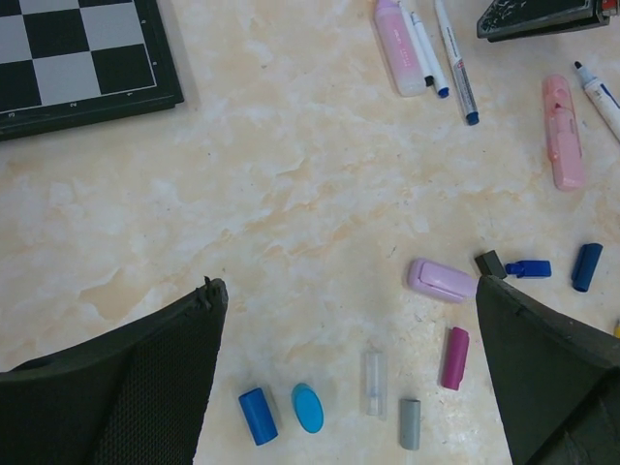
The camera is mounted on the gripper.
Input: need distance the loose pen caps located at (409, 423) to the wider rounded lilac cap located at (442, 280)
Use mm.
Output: 98 mm
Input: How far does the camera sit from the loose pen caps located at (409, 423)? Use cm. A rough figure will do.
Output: 27 cm
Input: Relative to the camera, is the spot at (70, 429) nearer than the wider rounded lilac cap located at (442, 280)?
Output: yes
